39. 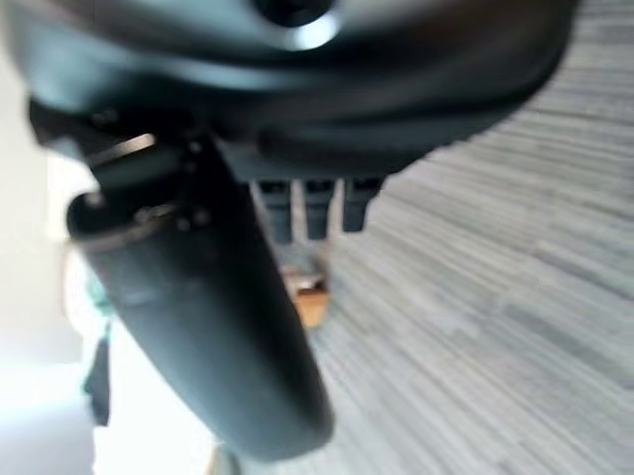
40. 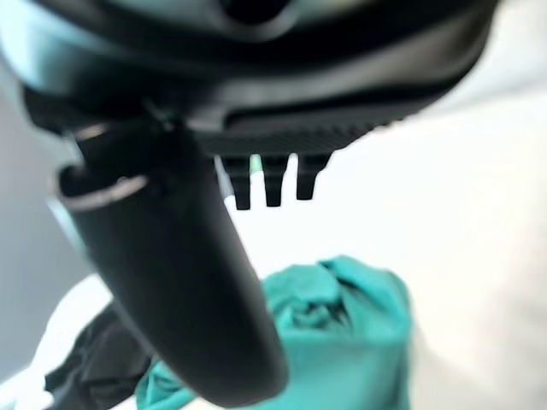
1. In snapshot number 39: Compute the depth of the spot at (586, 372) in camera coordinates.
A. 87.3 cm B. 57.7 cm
B
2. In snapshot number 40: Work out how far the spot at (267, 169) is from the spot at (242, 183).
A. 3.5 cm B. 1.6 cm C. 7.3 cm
B
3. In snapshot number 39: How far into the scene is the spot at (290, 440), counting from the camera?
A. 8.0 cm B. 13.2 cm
A
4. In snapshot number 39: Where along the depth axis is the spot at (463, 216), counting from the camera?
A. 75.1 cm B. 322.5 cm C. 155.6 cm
A
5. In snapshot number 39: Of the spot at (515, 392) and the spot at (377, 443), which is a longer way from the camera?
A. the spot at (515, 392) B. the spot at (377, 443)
B
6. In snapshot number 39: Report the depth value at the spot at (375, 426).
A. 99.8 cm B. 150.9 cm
A
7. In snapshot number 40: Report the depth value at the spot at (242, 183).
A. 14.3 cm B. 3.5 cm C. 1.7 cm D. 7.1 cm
A
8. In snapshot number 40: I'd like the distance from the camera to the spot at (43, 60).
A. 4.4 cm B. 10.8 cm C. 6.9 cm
A
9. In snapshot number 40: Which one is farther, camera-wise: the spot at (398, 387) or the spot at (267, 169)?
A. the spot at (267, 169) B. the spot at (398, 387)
B
